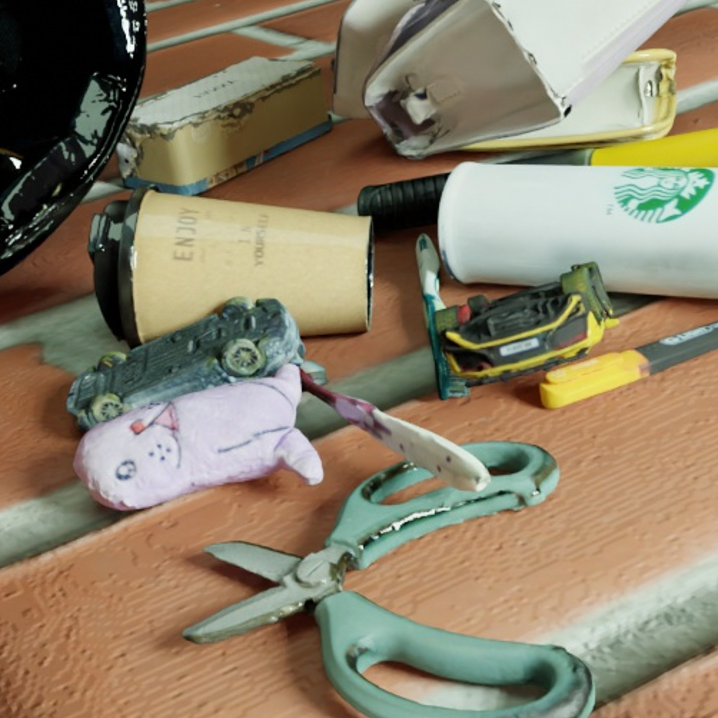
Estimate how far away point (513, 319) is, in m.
0.578
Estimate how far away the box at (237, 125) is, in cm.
101.6
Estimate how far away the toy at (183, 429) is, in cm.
57.4
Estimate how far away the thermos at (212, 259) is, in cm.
69.6
